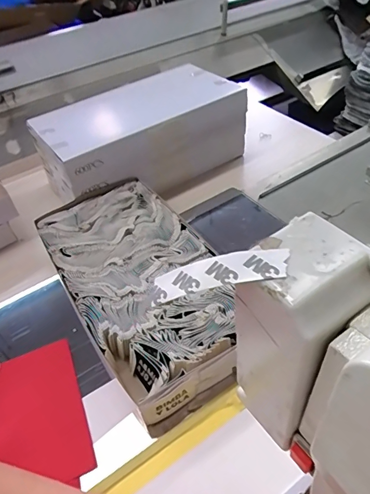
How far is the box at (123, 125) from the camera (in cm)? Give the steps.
Edges: (45, 173), (246, 102)
Physical size ≈ 35.0 cm
Size in pixels = √((246 - 45)² + (173 - 102)²) = 213 px
Focal length ≈ 390 px
Depth = focal length × physical size / size in pixels = 390 × 35.0 / 213 = 64.1 cm
